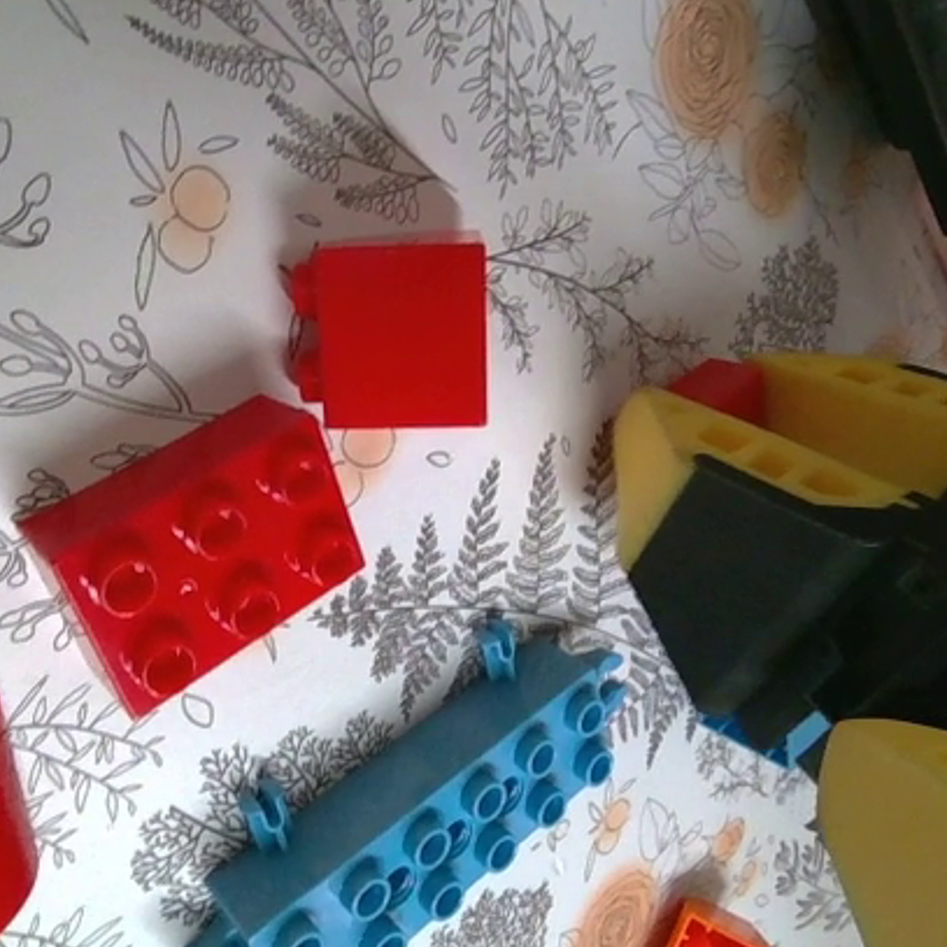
If a box is put right beside the long blue brick at column 426, row 841 on its left-hand side in the picture, is it horizontally closer to the red studded brick at column 194, row 550 than the long blue brick at column 426, row 841 is? yes
If x-coordinates increased from the right edge toward the left edge, would the red studded brick at column 194, row 550 have a higher x-coordinate than the long blue brick at column 426, row 841? yes
